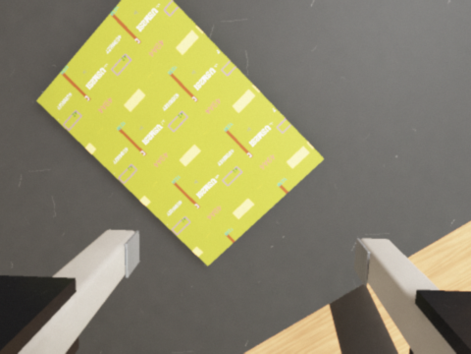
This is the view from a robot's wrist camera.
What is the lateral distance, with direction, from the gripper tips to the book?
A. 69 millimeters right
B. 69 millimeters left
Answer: B
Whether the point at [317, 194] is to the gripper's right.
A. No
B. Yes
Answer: B
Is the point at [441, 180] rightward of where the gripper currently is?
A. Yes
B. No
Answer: A
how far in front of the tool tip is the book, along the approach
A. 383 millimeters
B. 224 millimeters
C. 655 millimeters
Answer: B
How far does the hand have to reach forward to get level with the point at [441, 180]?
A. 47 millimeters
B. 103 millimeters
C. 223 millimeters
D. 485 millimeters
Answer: C
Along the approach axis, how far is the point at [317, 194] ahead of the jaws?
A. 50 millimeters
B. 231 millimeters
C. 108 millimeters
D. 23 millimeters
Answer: B
